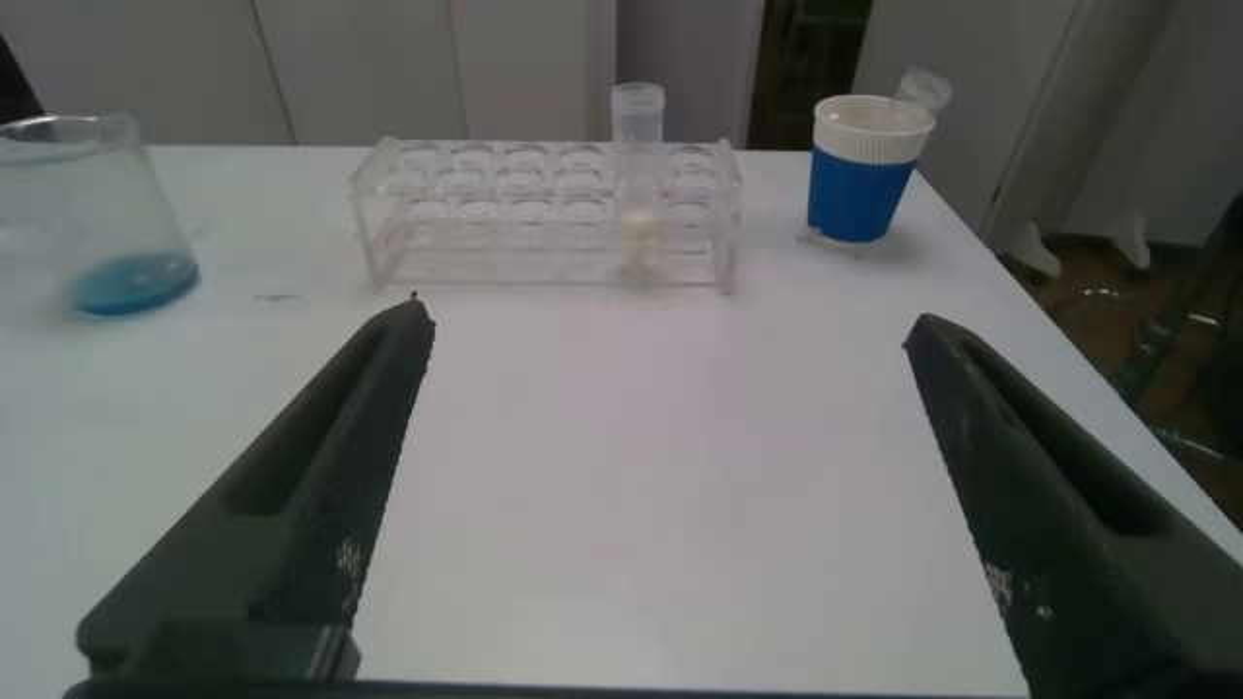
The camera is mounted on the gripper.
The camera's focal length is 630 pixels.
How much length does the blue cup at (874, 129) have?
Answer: Probably 4.0 inches.
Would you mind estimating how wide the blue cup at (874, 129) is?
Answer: 2.5 inches wide.
